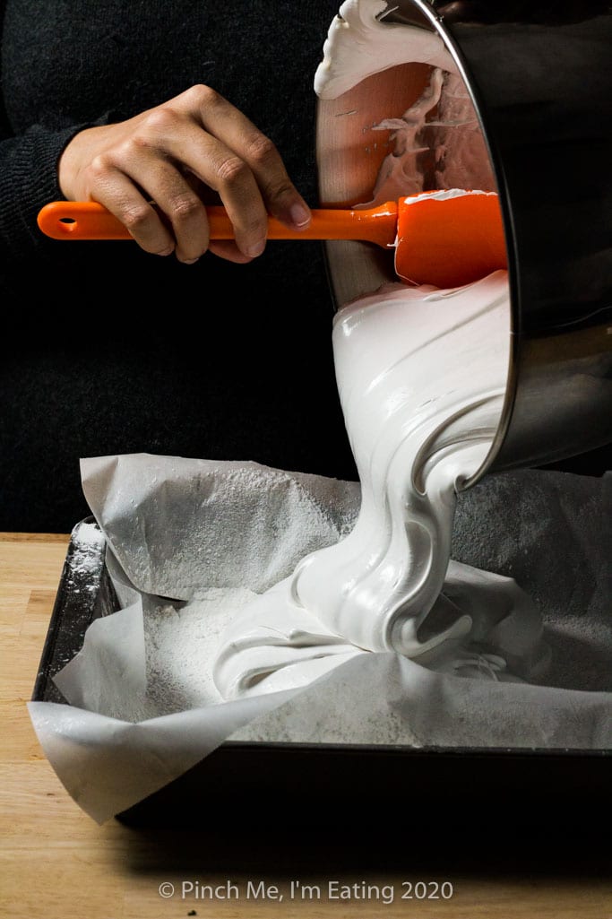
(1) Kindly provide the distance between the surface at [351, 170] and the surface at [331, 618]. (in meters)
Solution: Straight line: 0.258 meters.
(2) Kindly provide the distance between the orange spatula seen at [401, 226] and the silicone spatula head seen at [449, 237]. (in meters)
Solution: Straight line: 0.029 meters.
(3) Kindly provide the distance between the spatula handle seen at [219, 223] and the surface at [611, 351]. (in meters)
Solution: Straight line: 0.238 meters.
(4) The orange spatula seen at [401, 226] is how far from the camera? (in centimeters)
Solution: That's 86.2 centimeters.
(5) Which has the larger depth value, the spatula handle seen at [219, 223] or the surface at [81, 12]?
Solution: The surface at [81, 12] is more distant.
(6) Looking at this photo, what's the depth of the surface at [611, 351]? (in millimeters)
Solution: 752 millimeters, roughly.
